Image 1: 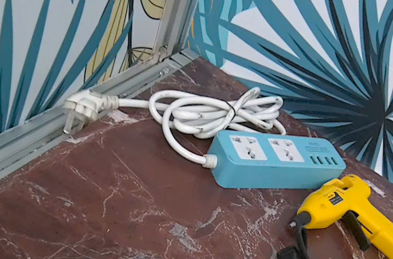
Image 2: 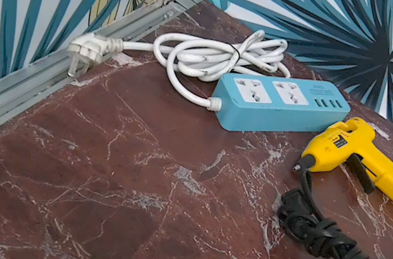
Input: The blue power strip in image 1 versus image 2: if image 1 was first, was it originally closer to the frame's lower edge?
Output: Yes
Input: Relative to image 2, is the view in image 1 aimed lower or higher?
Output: Higher
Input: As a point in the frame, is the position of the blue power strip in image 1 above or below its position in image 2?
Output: Below
